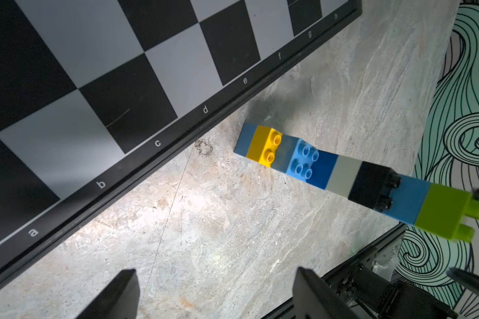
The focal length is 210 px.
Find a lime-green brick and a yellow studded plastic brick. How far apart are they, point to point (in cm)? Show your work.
Lime-green brick: at (448, 204), depth ≈ 15.5 cm
Yellow studded plastic brick: at (266, 142), depth ≈ 19.3 cm
Difference in the image plane ≈ 13.3 cm
Depth difference = 19.3 - 15.5 = 3.8 cm
Straight-line distance = √(difference in the image plane² + depth difference²) = √(13.3² + 3.8²) = 13.8 cm
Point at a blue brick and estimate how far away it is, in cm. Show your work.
Location: (408, 195)
Edges: (397, 219), (415, 178)
Size in the image = √((415 - 397)² + (219 - 178)²) = 45 px
True size ≈ 3.5 cm
Depth = focal length · true size / size in the image = 210 · 3.5 / 45 = 16.3 cm
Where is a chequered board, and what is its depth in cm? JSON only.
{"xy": [66, 58], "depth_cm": 10.3}
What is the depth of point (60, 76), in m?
0.103
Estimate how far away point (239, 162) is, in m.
0.229
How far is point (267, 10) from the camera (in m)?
0.156
